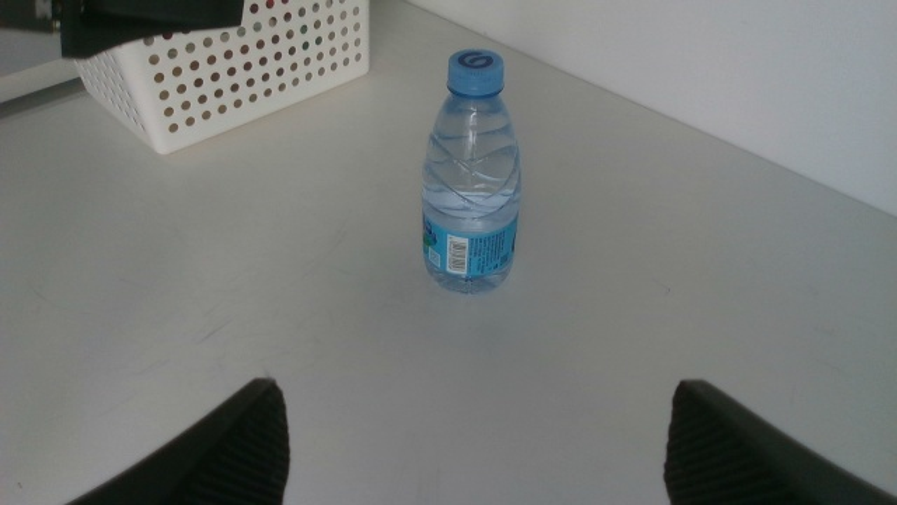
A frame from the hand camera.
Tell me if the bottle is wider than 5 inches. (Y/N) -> N
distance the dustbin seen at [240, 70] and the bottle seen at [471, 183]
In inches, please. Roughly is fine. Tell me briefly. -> 11 inches or so.
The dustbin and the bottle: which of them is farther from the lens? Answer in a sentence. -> The dustbin sits farther back.
